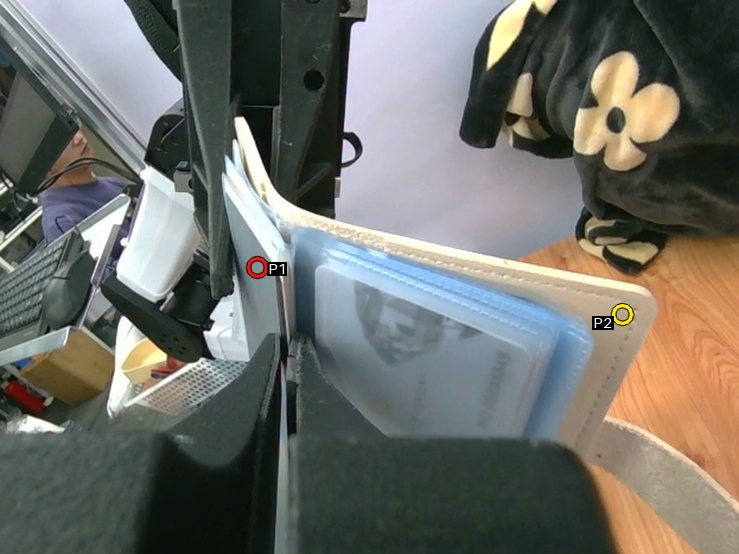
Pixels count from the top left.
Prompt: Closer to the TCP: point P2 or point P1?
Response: It would be point P1.

